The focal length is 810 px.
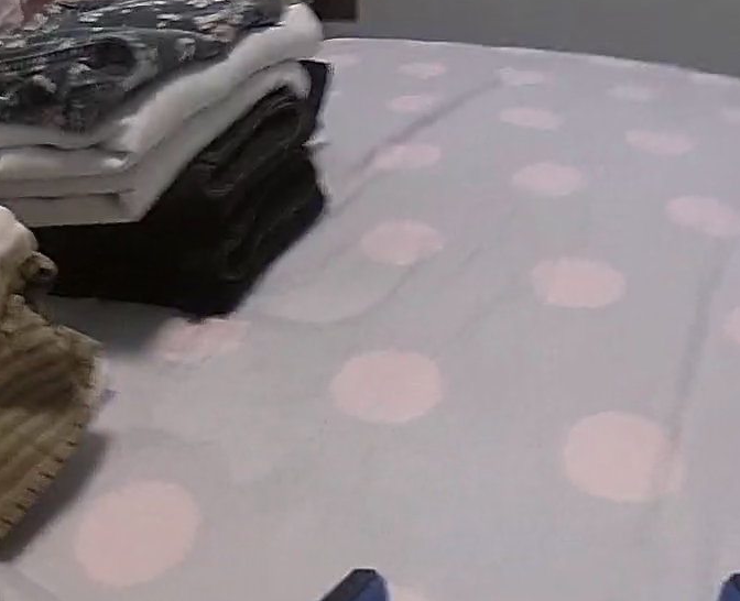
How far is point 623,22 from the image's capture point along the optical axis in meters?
1.778

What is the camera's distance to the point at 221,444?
0.473m

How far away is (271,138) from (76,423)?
11.34 inches

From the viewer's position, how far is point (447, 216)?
69.5 centimetres

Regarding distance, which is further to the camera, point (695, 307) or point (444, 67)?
point (444, 67)

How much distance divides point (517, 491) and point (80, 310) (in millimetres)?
371

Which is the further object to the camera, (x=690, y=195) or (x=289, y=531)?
(x=690, y=195)

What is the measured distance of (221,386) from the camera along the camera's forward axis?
1.709 feet

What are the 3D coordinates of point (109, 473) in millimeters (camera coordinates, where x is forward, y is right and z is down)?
(459, -155, 96)

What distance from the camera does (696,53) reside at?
5.646 ft

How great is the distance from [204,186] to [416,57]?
668 mm

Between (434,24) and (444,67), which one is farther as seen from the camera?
(434,24)

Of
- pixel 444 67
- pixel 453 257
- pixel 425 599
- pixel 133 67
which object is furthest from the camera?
pixel 444 67

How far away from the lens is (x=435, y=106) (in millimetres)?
941

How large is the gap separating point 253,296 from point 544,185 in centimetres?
29.3

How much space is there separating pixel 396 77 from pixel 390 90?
5.6 centimetres

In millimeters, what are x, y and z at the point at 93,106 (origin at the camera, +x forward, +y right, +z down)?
(483, -174, -120)

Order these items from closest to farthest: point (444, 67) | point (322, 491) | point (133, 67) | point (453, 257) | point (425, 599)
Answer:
1. point (425, 599)
2. point (322, 491)
3. point (133, 67)
4. point (453, 257)
5. point (444, 67)

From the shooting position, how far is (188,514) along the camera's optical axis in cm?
42.7

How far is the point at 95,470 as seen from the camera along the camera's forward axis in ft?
1.519

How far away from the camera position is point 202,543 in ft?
1.345

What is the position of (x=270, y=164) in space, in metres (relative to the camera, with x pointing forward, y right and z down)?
(0.636, -0.079, -0.105)

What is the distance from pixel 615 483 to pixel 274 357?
0.773 ft
